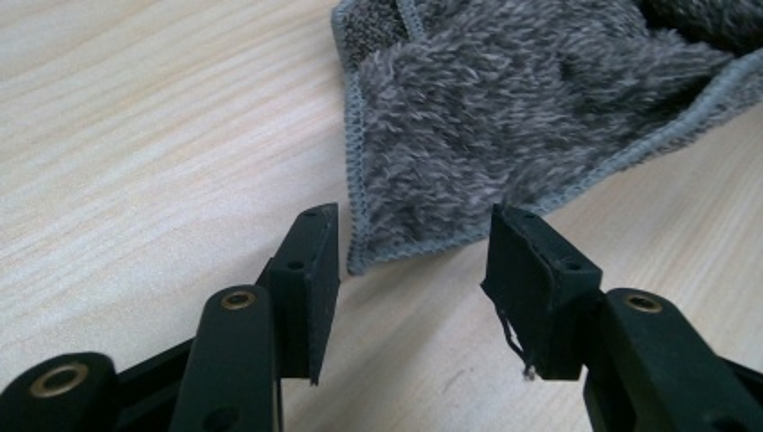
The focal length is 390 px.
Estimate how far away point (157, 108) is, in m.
0.137
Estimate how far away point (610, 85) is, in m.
0.133
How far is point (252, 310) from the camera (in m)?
0.065
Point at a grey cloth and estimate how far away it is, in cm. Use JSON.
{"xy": [504, 116], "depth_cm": 13.3}
